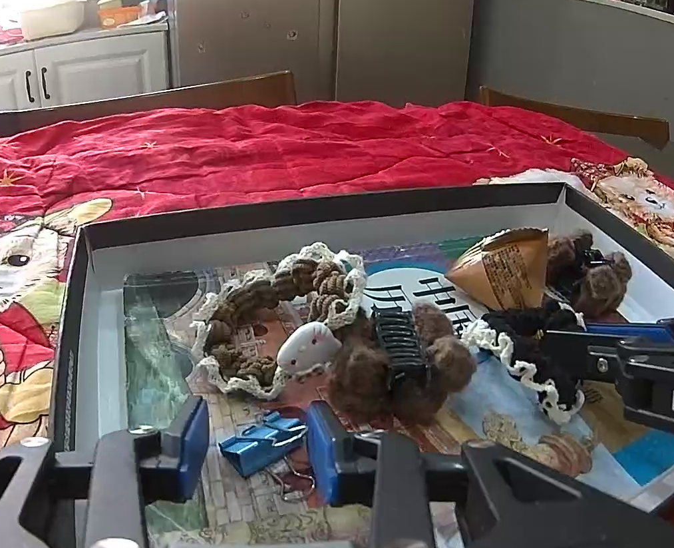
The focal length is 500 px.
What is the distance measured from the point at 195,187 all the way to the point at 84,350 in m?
0.211

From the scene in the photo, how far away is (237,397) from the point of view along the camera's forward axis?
0.611 ft

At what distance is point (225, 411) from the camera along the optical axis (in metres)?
0.180

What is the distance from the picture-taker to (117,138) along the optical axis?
43.3 centimetres

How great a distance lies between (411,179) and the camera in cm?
39.5

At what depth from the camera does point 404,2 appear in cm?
132.2

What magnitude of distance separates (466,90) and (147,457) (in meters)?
1.749

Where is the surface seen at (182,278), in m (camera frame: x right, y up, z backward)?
(-0.078, -0.002, -0.244)

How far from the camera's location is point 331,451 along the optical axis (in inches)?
4.00

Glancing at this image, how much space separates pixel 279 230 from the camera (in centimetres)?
26.4

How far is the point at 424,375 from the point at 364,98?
1387 millimetres

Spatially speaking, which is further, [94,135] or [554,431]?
[94,135]

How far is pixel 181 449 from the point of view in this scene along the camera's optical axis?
0.331 ft

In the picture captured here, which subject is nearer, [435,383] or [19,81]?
[435,383]

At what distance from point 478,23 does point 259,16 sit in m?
0.762

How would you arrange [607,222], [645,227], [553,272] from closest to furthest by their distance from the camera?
[553,272]
[607,222]
[645,227]

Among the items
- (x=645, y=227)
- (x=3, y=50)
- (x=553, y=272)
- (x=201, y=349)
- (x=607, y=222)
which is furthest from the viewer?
(x=3, y=50)

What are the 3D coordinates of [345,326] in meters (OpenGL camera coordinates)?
(0.003, -0.020, -0.186)

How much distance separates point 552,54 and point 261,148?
1.191 m

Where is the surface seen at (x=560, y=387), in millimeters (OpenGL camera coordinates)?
(91, -44, -182)

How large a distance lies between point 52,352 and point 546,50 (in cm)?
146.8

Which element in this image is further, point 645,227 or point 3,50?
point 3,50

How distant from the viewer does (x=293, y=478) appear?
159 mm
